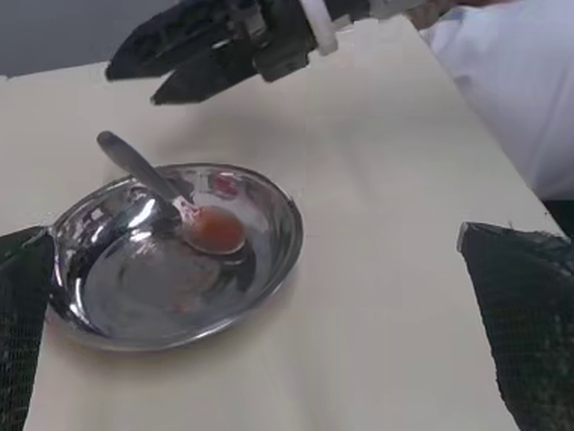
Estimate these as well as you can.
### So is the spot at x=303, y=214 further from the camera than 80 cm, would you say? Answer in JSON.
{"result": false}

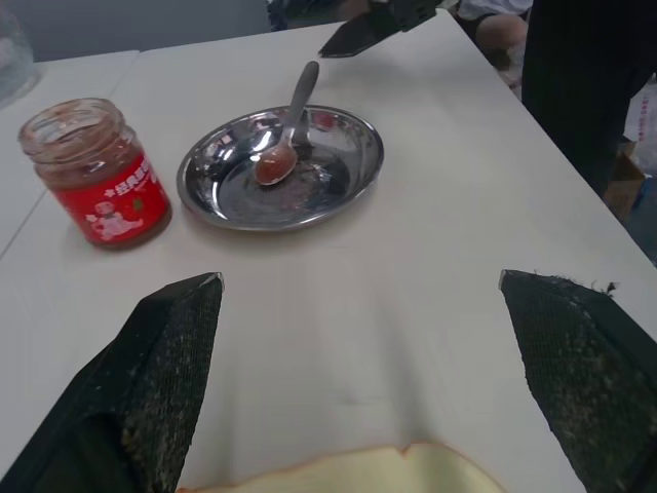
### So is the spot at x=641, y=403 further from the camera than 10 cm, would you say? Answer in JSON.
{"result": false}

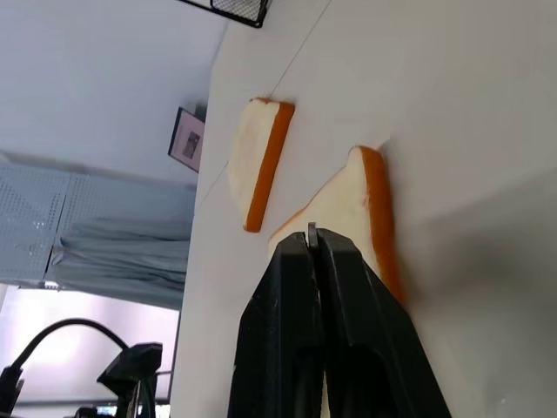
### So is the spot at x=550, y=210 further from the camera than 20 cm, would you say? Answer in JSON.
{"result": false}

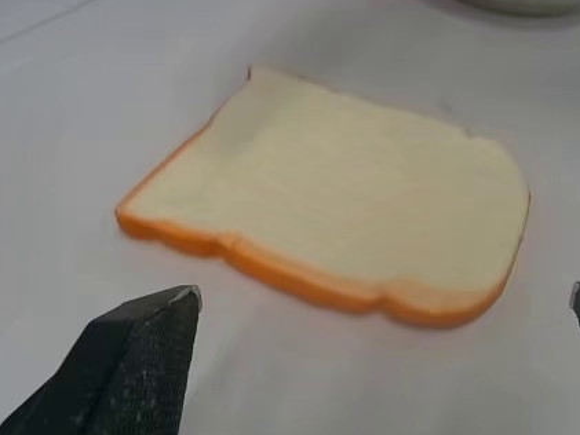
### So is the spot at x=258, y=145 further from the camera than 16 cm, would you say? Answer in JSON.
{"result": true}

